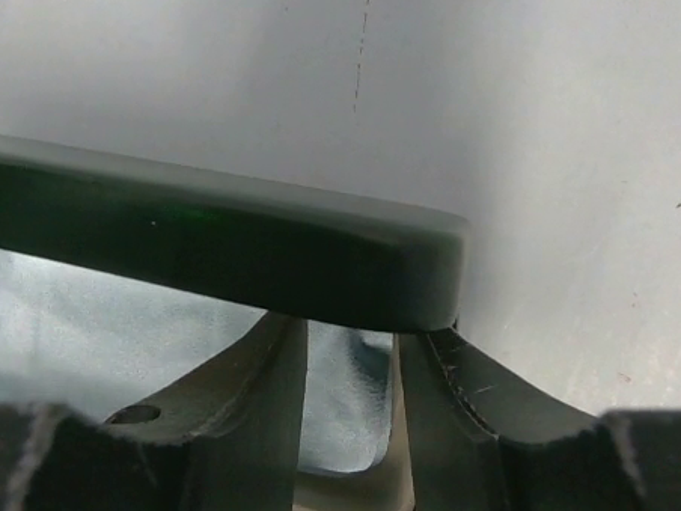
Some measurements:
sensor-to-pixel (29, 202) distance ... 9.4 cm
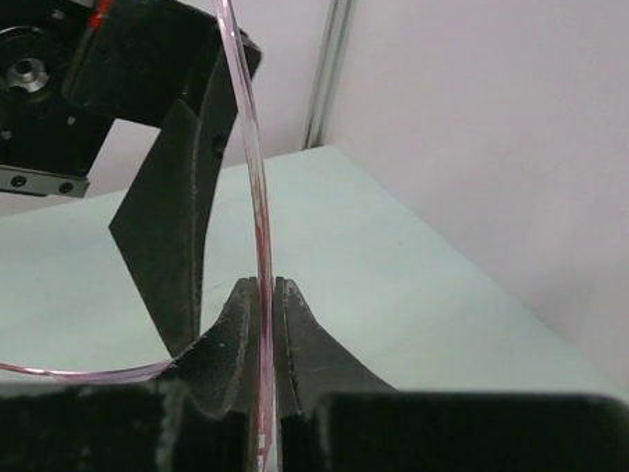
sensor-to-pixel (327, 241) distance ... 81.7 cm
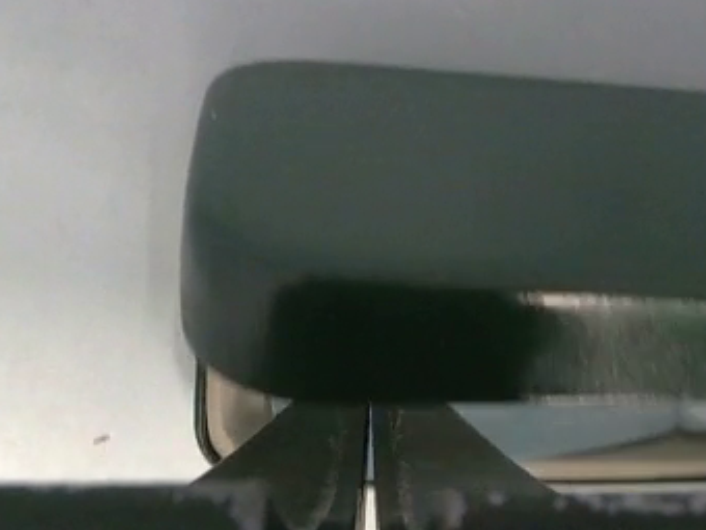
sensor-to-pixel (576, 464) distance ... 17.6 cm
